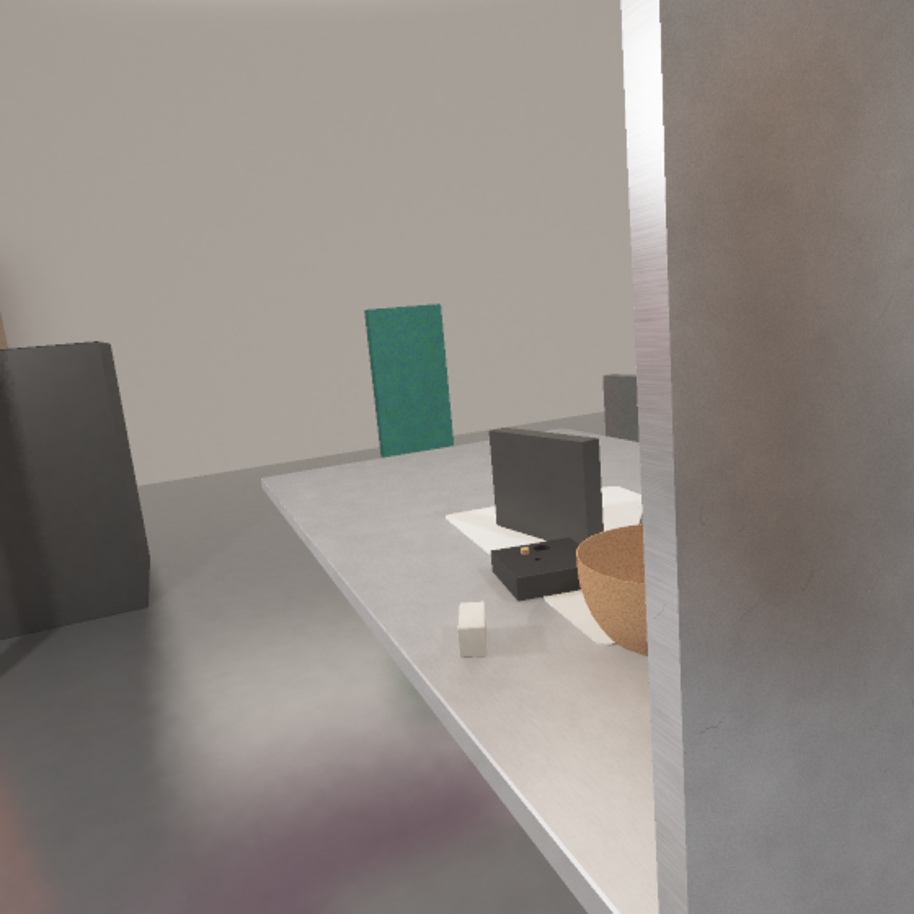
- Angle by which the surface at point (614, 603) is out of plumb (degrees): 6
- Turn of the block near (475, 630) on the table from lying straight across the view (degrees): 88
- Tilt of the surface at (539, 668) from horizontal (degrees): 0
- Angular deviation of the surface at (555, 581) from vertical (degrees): 0
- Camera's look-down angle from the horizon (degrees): 11
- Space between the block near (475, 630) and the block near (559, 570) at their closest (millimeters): 72
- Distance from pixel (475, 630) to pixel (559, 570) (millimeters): 168
